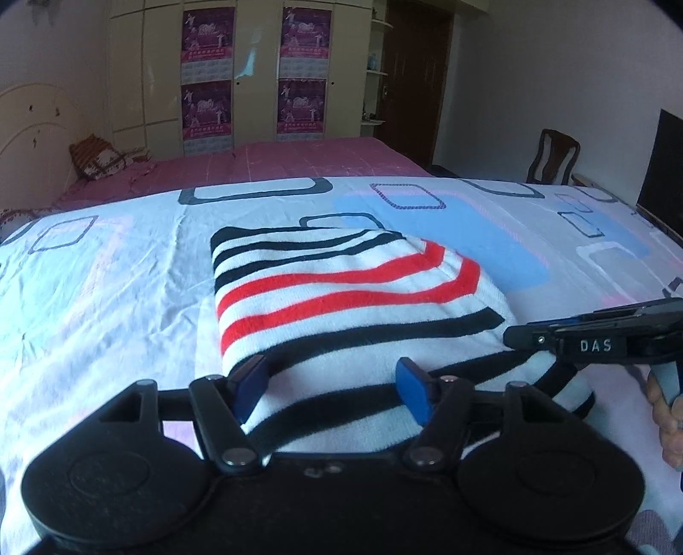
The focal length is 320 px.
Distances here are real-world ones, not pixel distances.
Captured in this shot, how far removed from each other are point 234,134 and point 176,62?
2.570ft

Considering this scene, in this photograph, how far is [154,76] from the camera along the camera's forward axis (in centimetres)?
165.5

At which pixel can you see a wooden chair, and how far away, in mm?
[553, 155], 1961 mm

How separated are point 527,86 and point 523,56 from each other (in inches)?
12.40

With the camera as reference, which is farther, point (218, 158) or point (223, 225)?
point (218, 158)

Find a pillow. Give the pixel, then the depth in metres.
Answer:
(103, 159), 1.297 metres

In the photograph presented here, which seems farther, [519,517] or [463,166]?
[463,166]

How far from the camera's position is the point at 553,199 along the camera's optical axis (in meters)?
0.655

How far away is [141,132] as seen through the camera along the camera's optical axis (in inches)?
73.74

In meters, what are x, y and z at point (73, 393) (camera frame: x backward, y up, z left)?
(-0.160, -0.074, 0.186)

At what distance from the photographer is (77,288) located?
9.81 inches

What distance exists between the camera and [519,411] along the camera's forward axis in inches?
2.86

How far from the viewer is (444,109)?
3059 mm

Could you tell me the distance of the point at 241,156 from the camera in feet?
5.046

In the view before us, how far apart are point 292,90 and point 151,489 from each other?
8.658 ft

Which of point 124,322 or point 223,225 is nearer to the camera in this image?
point 124,322

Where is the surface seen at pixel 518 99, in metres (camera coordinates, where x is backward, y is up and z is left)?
(-2.150, 1.734, -1.672)

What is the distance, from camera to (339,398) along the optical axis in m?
0.145

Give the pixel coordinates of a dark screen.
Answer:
[666,171]

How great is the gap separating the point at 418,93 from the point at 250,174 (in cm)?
259.3

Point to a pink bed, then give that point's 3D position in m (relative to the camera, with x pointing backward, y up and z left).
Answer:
(299, 161), at (-1.433, 0.614, 0.170)
